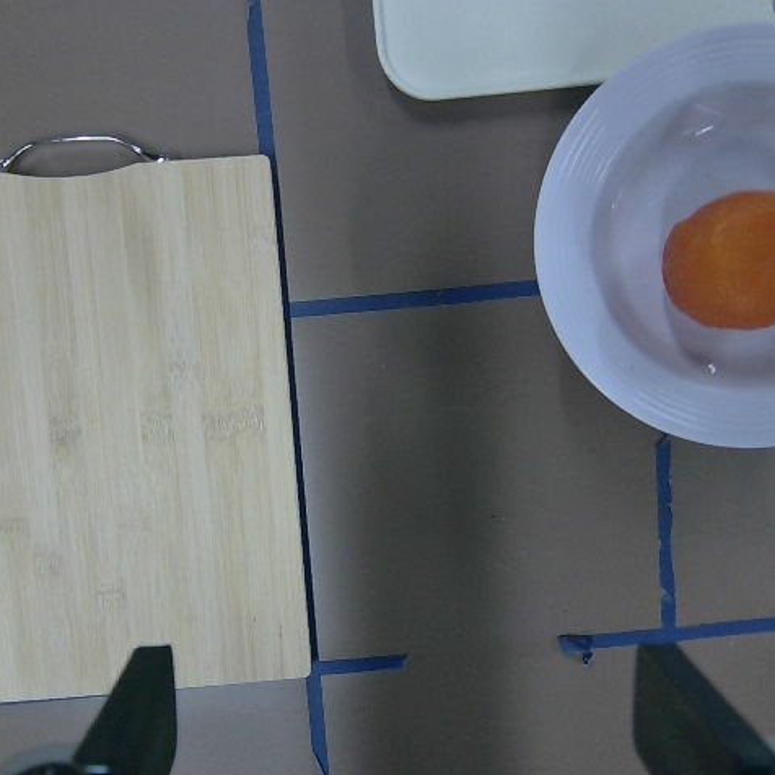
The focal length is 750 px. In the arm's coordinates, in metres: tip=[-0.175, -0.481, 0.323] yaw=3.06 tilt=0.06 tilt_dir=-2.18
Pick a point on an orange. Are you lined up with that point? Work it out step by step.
Orange: pixel (743, 267)
Going straight down, the gripper lands at: (347, 452)
Gap right in the image ≈ 0.206 m
Gap up in the image ≈ 0.104 m
Image right, in the arm's axes = (cos(yaw), sin(yaw)) = (cos(3.06), sin(3.06)) = (-0.997, 0.082)
Image up, in the arm's axes = (-sin(yaw), cos(yaw)) = (-0.082, -0.997)
Move = gap right × image right + gap up × image up = 0.206 × (-0.997, 0.082) + 0.104 × (-0.082, -0.997) = (-0.214, -0.087) m
Target = tip + move = (-0.175, -0.481) + (-0.214, -0.087) = (-0.389, -0.568) m
Length of the move = √((-0.214)² + (-0.087)²) = 0.231 m
Lined up (within 0.02 m)? 0.231 ≥ 0.02, so no
